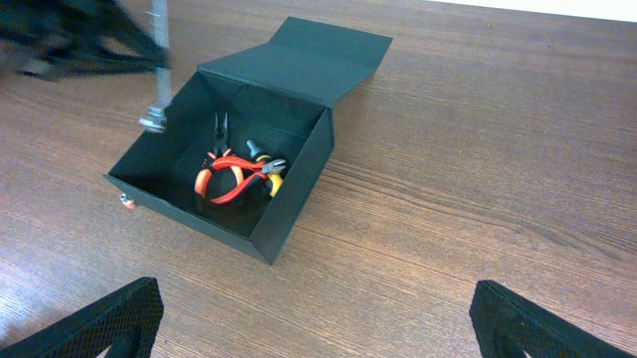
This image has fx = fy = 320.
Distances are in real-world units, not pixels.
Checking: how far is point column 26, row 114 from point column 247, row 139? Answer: Best guess: 40.2 centimetres.
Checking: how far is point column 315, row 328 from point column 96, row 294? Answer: Best guess: 26.1 centimetres.
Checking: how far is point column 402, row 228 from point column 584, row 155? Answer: Best guess: 25.5 centimetres.
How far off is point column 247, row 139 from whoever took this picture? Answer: 46.2 centimetres from the camera.
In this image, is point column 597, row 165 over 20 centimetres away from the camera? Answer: Yes.
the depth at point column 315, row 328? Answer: That's 33.5 centimetres.
